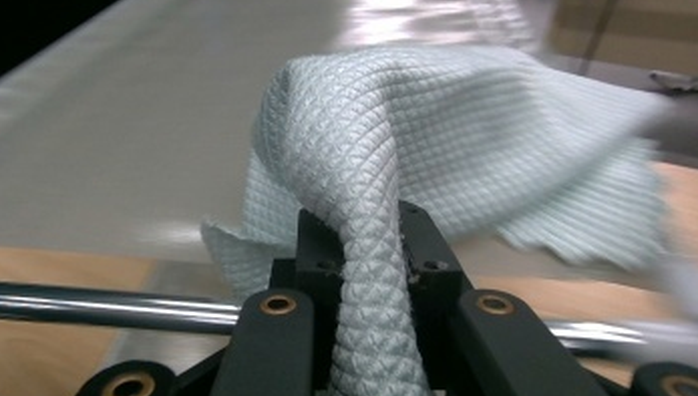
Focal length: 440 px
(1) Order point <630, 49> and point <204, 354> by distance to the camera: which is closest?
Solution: Point <204, 354>.
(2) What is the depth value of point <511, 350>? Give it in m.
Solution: 0.06m.
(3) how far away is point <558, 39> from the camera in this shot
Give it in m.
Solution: 1.48m.
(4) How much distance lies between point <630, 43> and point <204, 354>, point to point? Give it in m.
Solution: 1.59m.
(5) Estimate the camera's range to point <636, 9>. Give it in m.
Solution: 1.36m.
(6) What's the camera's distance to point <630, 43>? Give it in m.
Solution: 1.41m.
